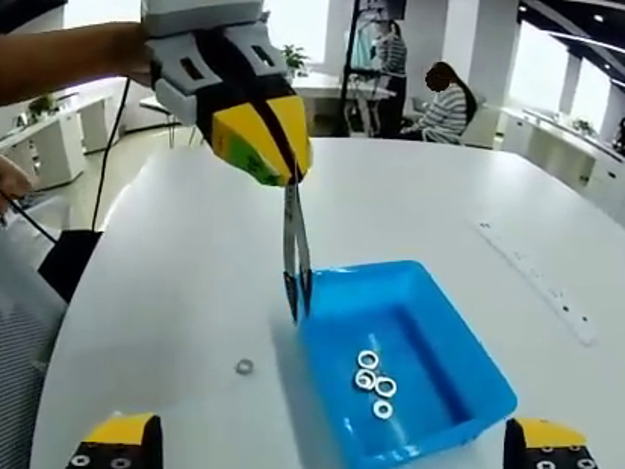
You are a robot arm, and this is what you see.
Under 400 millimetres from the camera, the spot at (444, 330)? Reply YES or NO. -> YES.
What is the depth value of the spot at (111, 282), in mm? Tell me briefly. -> The distance from the camera to the spot at (111, 282) is 324 millimetres.
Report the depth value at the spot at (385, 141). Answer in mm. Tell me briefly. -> The z-distance from the camera to the spot at (385, 141) is 863 millimetres.
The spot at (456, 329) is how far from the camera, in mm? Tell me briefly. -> Looking through the camera, the spot at (456, 329) is about 229 millimetres away.
